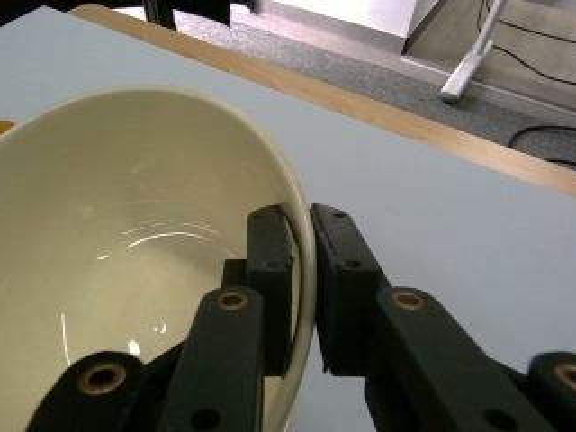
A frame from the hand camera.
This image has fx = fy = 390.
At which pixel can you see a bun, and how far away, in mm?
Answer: This image doesn't seem to have a bun in it.
